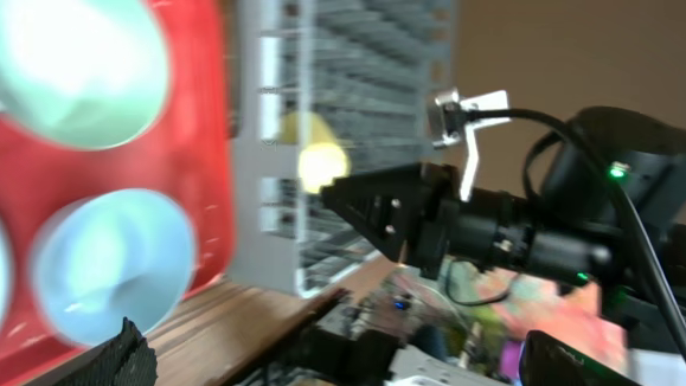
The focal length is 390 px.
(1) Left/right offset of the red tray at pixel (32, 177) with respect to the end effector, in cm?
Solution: left 20.9cm
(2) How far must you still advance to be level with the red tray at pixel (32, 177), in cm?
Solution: approximately 17.4cm
